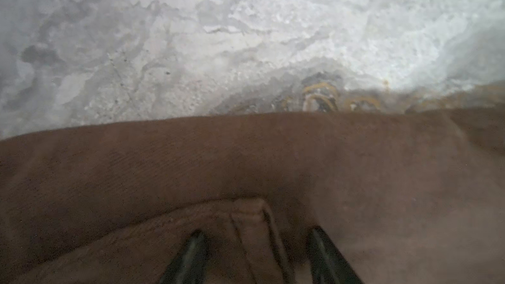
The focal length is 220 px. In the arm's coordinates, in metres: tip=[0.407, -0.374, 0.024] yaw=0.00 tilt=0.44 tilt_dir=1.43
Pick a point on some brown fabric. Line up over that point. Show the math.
Brown fabric: pixel (436, 194)
Spot straight below the gripper: (254, 243)
Offset right in the image ≈ 0.075 m
Offset up in the image ≈ 0.022 m
Image right, in the arm's axes = (cos(yaw), sin(yaw)) = (cos(0.00), sin(0.00)) = (1.000, 0.000)
Image up, in the arm's axes = (-sin(yaw), cos(yaw)) = (0.000, 1.000)
Move = offset right × image right + offset up × image up = 0.075 × (1.000, 0.000) + 0.022 × (0.000, 1.000) = (0.075, 0.022) m
New position = tip + move = (0.407, -0.374) + (0.075, 0.022) = (0.482, -0.352) m
Distance to move = √(0.075² + 0.022²) = 0.078 m
Lined up before moving (within 0.02 m)? 0.078 ≥ 0.02, so no
